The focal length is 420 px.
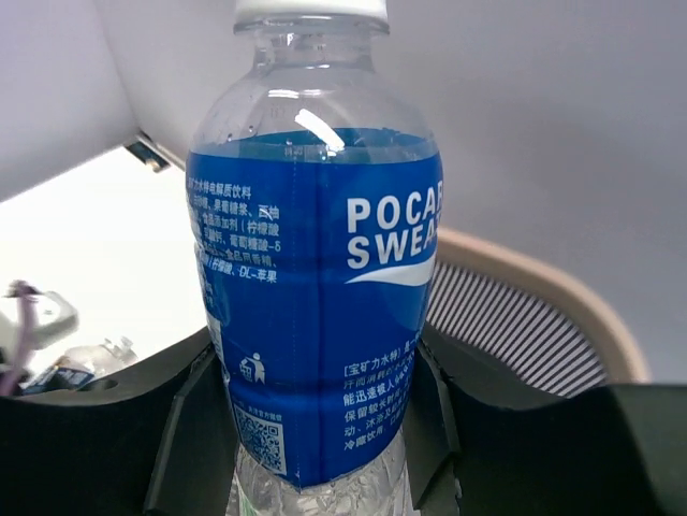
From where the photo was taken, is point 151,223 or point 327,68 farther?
point 151,223

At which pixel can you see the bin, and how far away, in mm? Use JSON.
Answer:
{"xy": [536, 277], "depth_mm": 312}

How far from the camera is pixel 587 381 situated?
0.300 meters

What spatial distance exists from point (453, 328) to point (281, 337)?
305 millimetres

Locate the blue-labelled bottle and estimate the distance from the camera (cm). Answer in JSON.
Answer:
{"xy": [317, 290], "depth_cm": 7.6}

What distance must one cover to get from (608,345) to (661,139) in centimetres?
14.8

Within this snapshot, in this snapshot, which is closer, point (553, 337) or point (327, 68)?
point (327, 68)

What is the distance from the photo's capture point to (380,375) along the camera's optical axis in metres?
0.085

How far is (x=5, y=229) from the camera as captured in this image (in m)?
0.669

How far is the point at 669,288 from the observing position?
343mm

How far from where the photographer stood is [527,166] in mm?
364

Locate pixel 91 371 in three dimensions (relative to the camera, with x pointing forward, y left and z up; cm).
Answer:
(52.2, 31.6, -13.4)

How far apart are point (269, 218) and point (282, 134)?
1.5 cm

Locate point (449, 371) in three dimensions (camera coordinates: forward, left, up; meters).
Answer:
(0.084, -0.021, -0.021)

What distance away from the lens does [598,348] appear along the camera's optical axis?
0.292 m

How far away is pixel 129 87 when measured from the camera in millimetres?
793

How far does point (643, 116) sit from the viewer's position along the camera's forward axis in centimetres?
28.8

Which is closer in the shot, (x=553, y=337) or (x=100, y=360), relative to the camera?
(x=553, y=337)

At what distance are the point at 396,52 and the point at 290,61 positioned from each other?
13.45 inches
